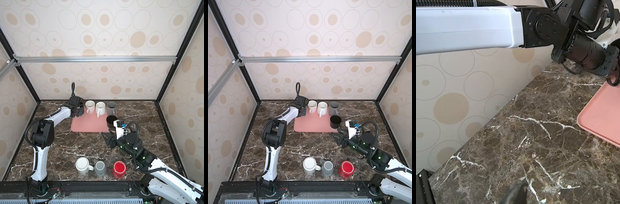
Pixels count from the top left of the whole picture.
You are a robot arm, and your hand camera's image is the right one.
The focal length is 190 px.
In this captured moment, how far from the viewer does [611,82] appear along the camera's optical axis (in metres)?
0.447

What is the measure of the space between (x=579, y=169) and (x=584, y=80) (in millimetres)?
294

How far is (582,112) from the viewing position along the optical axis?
482 mm

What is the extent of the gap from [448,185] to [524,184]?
260 millimetres

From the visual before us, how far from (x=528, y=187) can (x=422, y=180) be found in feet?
1.321

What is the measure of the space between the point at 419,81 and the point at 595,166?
1.902ft

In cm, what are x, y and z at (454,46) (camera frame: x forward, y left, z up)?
(28.2, 7.9, 7.1)

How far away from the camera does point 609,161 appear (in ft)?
1.181

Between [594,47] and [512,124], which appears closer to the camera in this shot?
[594,47]

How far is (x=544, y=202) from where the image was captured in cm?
39.8

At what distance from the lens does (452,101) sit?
75.2 cm

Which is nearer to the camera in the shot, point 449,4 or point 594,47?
point 449,4

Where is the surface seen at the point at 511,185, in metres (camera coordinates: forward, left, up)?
(0.484, 0.008, -0.181)

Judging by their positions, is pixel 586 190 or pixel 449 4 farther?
pixel 586 190

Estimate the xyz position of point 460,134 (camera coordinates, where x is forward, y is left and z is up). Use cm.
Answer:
(78.8, 18.8, -10.3)

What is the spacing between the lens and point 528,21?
0.279m

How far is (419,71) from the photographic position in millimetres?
690

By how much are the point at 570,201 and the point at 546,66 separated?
631 millimetres

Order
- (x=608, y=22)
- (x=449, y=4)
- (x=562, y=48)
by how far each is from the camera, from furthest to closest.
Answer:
1. (x=608, y=22)
2. (x=562, y=48)
3. (x=449, y=4)

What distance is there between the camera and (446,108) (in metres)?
0.749

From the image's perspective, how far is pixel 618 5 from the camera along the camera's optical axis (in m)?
0.557

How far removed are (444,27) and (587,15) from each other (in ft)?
0.703

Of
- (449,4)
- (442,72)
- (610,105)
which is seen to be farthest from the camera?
(442,72)
